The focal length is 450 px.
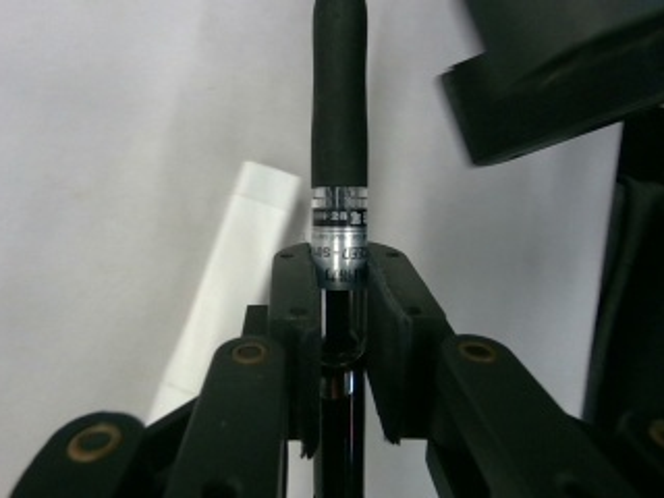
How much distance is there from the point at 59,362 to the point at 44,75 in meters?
0.099

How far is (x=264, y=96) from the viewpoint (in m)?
0.162

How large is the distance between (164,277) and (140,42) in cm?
8.6

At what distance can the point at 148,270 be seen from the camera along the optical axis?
5.78 inches

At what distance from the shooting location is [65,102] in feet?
0.494

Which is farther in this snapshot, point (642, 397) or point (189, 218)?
point (642, 397)

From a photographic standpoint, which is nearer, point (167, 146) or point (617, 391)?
point (167, 146)

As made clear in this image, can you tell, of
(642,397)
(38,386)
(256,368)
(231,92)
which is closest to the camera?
(256,368)

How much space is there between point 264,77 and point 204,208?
0.175ft

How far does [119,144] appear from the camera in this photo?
15.1 cm

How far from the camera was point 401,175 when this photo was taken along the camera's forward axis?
16.5cm

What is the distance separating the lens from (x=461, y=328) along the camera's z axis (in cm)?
16.0

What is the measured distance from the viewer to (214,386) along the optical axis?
0.198 ft

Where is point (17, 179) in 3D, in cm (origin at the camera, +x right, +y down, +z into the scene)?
(-10.7, -2.4, 14.4)

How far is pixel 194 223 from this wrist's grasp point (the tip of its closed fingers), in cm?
6.3

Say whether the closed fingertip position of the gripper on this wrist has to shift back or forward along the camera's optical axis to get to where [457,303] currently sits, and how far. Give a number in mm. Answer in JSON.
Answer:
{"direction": "forward", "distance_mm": 47}

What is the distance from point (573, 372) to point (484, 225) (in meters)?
0.060

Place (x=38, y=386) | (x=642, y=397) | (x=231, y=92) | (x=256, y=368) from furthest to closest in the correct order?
1. (x=642, y=397)
2. (x=231, y=92)
3. (x=38, y=386)
4. (x=256, y=368)

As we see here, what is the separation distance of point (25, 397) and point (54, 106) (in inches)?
3.86

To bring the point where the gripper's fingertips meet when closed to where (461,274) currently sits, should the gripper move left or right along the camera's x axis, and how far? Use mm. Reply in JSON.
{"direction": "right", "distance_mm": 44}

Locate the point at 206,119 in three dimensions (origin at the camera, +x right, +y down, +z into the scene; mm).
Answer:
(-45, -46, 157)

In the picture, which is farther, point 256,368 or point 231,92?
point 231,92

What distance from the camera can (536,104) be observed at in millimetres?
99

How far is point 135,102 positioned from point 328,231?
111mm

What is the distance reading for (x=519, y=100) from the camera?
3.90 inches

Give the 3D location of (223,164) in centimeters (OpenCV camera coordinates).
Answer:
(-3.8, -3.0, 15.6)

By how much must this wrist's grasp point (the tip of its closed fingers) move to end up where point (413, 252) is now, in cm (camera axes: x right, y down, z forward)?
(2.8, -0.6, 4.8)
